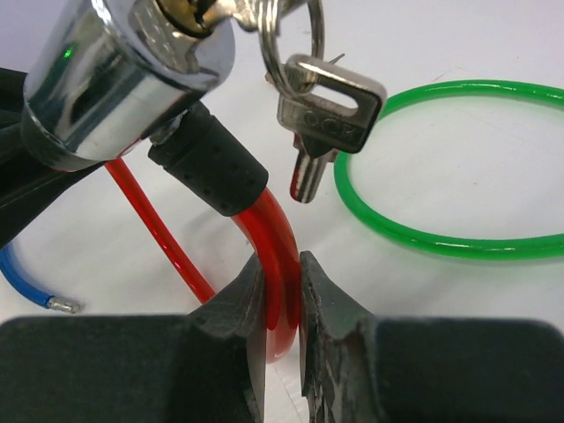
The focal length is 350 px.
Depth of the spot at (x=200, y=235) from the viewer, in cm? The depth is 30.3 cm.
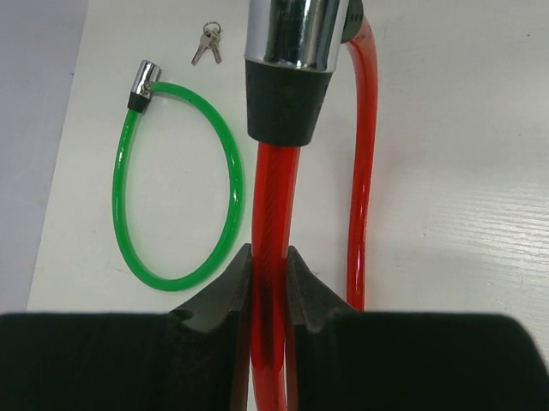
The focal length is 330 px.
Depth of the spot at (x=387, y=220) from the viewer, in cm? The depth is 23.9 cm.
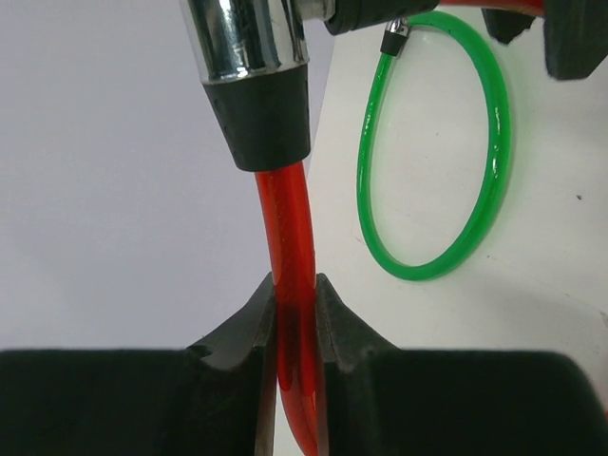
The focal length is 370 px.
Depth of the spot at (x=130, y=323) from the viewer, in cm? The depth is 54.1 cm.
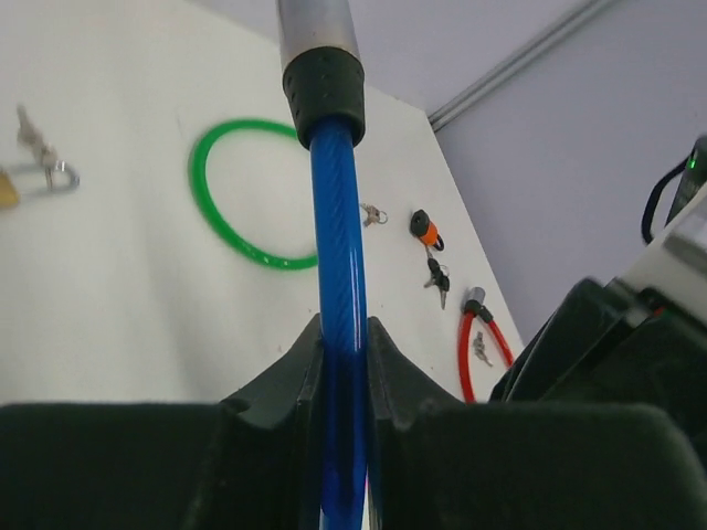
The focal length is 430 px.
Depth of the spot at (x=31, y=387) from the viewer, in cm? The depth is 25.8 cm.
